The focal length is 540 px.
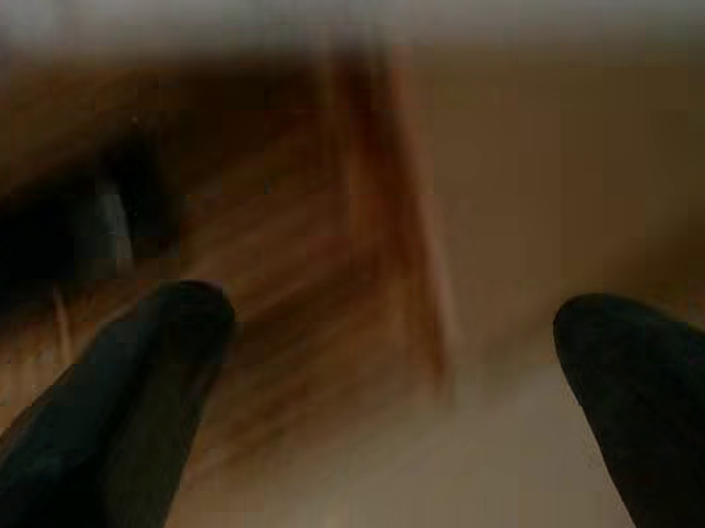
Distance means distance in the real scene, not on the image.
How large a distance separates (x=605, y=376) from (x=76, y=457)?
74 mm

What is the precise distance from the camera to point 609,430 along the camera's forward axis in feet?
0.281

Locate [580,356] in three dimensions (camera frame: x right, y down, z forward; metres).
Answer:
(0.039, 0.016, 0.093)

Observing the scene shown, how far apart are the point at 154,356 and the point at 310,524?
823 millimetres

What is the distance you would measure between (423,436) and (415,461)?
3.9cm

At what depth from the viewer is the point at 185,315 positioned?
0.260ft

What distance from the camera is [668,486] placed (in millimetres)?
71

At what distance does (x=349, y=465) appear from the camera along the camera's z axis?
32.17 inches

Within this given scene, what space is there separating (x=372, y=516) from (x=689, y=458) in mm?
822

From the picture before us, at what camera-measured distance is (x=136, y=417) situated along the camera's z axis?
0.067 m

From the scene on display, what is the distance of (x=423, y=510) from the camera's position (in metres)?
0.807

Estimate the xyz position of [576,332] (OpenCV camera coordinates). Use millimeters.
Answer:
(39, 12, 94)

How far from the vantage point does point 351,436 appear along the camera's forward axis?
0.787 meters

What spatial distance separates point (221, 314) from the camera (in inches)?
3.86

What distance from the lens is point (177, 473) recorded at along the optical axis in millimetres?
83

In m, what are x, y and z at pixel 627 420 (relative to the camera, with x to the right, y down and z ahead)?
(0.041, 0.023, 0.079)
